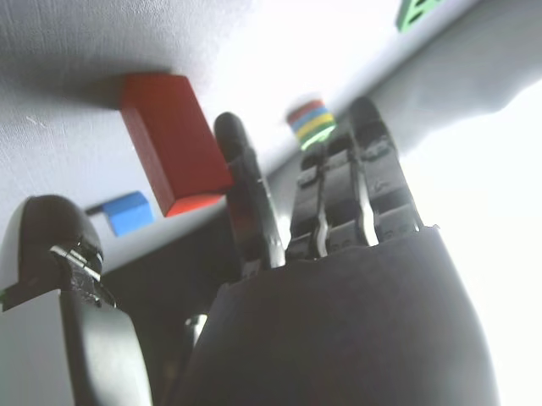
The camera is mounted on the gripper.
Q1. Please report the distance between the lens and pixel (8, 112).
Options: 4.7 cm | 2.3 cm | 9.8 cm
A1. 9.8 cm

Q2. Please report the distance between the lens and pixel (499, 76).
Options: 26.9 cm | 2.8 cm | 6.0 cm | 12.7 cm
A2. 26.9 cm

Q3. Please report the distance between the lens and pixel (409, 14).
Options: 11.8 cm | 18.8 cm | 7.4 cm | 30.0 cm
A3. 18.8 cm

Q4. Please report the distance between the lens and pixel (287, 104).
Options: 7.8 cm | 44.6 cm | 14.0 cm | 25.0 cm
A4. 25.0 cm

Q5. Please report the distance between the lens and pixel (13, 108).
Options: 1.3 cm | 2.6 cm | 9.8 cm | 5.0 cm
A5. 9.8 cm

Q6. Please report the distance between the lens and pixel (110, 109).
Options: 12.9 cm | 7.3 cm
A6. 12.9 cm

